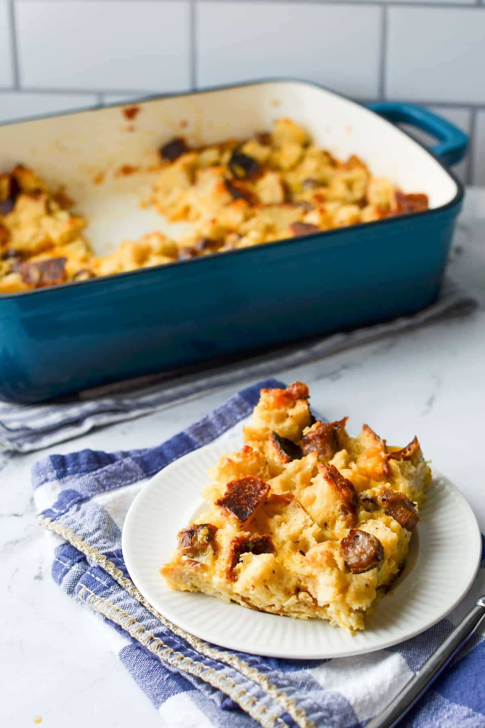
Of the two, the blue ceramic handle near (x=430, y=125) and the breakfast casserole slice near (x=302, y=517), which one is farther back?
the blue ceramic handle
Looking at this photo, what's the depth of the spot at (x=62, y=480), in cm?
around 59.4 cm
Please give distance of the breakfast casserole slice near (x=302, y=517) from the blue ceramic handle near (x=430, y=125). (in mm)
around 324 mm
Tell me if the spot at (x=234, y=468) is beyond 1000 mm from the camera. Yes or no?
no
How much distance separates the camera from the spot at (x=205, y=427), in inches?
around 24.7 in
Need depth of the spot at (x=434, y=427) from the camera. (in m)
around 0.635 m
